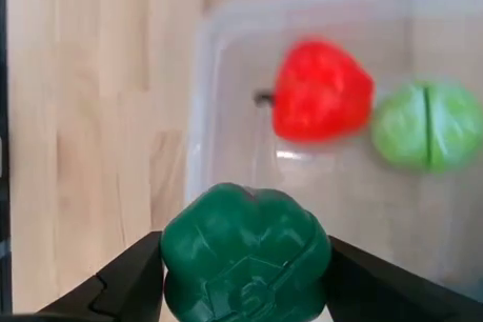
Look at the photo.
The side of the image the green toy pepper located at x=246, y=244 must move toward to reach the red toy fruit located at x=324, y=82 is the right.
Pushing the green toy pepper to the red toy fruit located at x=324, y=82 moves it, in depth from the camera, farther
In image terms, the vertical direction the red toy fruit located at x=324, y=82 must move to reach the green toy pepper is down.
